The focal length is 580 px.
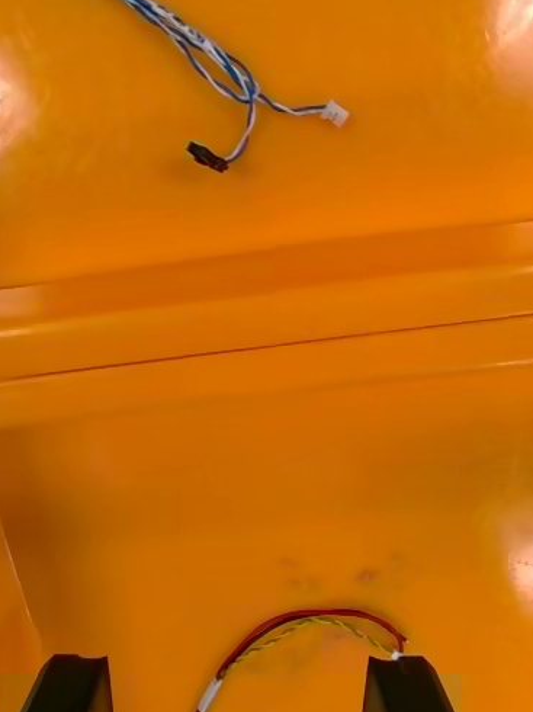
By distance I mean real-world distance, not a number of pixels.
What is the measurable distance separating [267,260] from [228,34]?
0.076 m

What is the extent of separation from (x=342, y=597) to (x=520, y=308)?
163 millimetres

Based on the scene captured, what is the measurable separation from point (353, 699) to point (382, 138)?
10.08 inches

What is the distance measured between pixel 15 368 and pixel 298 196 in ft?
0.379

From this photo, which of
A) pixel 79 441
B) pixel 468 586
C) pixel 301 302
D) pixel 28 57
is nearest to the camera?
pixel 301 302

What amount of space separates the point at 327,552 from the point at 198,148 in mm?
175

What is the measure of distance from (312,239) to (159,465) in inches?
4.40

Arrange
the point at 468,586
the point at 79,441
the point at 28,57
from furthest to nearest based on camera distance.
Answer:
1. the point at 468,586
2. the point at 79,441
3. the point at 28,57

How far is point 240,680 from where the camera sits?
27.1 cm

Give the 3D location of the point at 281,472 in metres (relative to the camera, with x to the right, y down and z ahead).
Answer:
(0.006, 0.050, 0.242)

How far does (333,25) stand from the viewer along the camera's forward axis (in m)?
0.199

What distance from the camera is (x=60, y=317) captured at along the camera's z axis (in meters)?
0.164

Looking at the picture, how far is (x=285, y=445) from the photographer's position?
9.40 inches

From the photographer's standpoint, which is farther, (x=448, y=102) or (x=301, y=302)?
(x=448, y=102)

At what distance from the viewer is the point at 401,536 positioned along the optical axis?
252 mm

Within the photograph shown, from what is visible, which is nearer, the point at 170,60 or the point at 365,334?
the point at 365,334

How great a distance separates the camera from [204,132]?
20.6cm

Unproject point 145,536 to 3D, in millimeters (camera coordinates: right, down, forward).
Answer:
(-54, 81, 248)

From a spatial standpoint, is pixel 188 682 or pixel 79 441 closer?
pixel 79 441

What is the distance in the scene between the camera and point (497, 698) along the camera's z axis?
0.278 m

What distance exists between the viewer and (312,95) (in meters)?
0.204

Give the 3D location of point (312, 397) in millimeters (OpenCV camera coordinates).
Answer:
(19, 17, 233)

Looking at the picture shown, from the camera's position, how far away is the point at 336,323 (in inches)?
6.29
